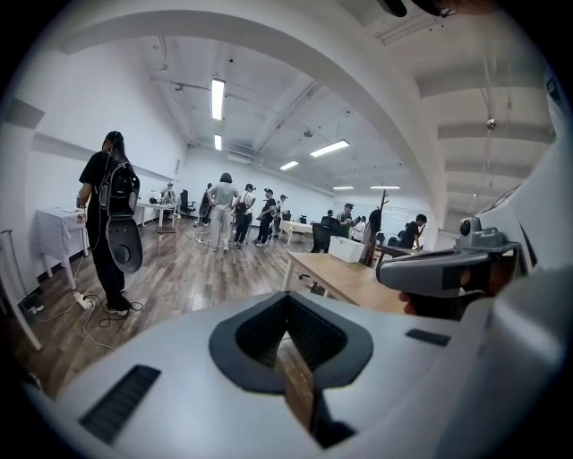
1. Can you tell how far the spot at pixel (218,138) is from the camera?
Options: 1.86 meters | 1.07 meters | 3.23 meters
3.23 meters
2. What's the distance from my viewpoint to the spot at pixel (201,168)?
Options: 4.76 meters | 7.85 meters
4.76 meters
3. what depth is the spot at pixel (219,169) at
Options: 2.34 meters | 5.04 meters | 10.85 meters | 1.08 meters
5.04 meters
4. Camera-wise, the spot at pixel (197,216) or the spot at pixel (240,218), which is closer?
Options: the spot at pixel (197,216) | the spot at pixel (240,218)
the spot at pixel (240,218)
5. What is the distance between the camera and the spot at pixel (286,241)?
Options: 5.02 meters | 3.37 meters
5.02 meters
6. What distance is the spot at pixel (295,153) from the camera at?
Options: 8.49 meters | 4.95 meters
4.95 meters
